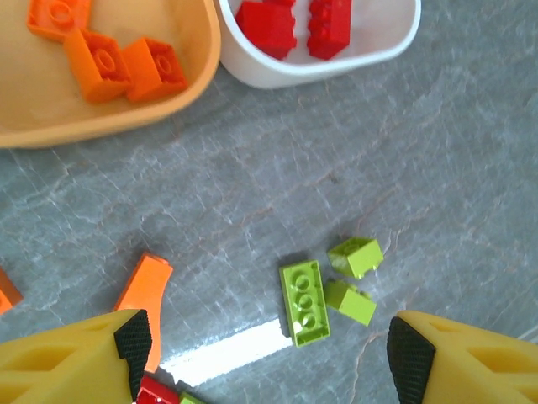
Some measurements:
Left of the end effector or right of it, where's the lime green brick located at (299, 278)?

right

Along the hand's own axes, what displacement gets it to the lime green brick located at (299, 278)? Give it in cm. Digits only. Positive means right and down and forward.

[2.4, 9.8, 14.4]

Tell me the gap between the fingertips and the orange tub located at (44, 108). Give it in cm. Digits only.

21.1

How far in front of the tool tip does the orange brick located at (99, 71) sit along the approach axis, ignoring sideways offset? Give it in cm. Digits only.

14.1

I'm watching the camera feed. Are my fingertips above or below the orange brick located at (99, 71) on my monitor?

below

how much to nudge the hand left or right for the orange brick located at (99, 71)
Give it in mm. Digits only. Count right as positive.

-102

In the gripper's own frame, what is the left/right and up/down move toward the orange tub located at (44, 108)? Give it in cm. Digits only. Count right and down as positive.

[-14.7, -3.4]

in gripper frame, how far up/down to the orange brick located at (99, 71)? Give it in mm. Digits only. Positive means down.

-57

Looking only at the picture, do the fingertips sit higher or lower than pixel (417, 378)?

higher

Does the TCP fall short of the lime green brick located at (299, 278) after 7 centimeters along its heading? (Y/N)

Y

